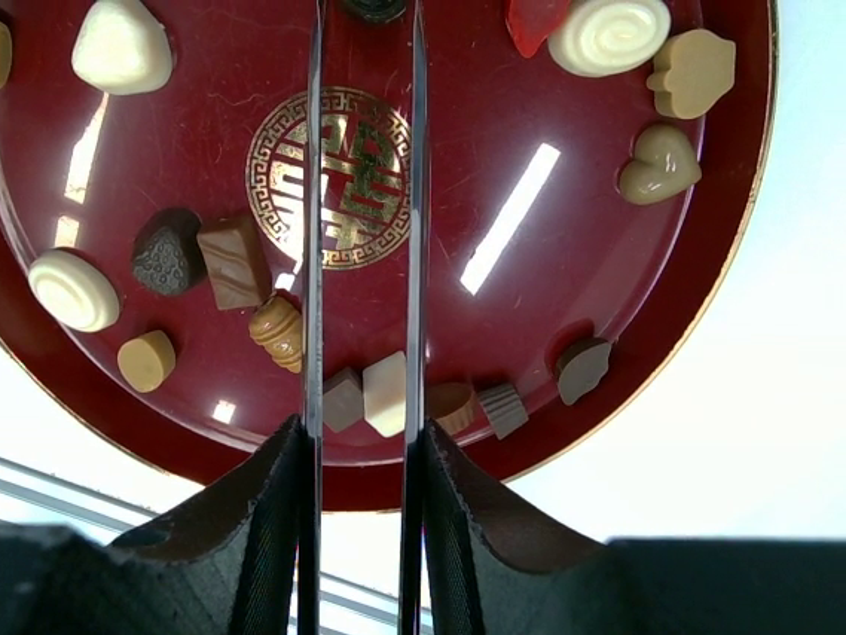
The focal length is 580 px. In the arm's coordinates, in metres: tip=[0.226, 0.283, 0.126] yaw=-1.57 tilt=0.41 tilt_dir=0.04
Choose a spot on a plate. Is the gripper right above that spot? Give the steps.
Plate: at (37, 164)
Where the gripper would land: (371, 283)
Offset right in the image ~ -0.130 m
Offset up in the image ~ 0.049 m
Image right, in the arm's axes = (cos(yaw), sin(yaw)) = (cos(-1.57), sin(-1.57)) = (0.001, -1.000)
Image up, in the arm's axes = (-sin(yaw), cos(yaw)) = (1.000, 0.001)
Move = offset right * image right + offset up * image up = -0.130 * (0.001, -1.000) + 0.049 * (1.000, 0.001) = (0.049, 0.130) m
Target = tip + move = (0.226, 0.283) + (0.049, 0.130) = (0.275, 0.413) m
Distance to move = sqrt(0.049**2 + 0.130**2) = 0.139 m
Lined up (within 0.02 m)? 0.139 >= 0.02, so no
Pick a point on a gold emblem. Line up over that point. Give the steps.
Gold emblem: at (365, 137)
Where the gripper would land: (371, 283)
Offset right in the image ~ -0.003 m
Offset up in the image ~ 0.059 m
Image right, in the arm's axes = (cos(yaw), sin(yaw)) = (cos(-1.57), sin(-1.57)) = (0.001, -1.000)
Image up, in the arm's axes = (-sin(yaw), cos(yaw)) = (1.000, 0.001)
Move = offset right * image right + offset up * image up = -0.003 * (0.001, -1.000) + 0.059 * (1.000, 0.001) = (0.059, 0.003) m
Target = tip + move = (0.226, 0.283) + (0.059, 0.003) = (0.285, 0.286) m
Distance to move = sqrt(0.059**2 + 0.003**2) = 0.059 m
Lined up to begin with (within 0.02 m)? 0.059 >= 0.02, so no
